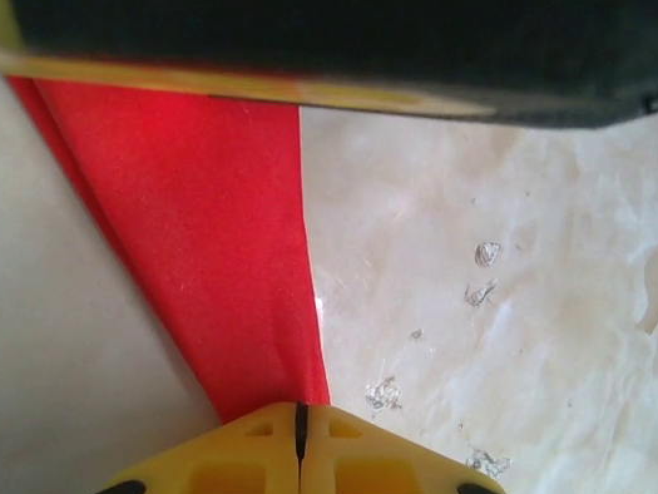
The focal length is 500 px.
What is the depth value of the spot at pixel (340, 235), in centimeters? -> 10.4 centimeters
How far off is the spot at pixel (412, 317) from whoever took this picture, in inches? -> 4.5 inches
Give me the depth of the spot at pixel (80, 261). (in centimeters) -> 7.5 centimeters
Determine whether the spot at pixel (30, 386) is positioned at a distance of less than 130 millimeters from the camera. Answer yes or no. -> yes
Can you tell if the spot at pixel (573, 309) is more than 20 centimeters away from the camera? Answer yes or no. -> no
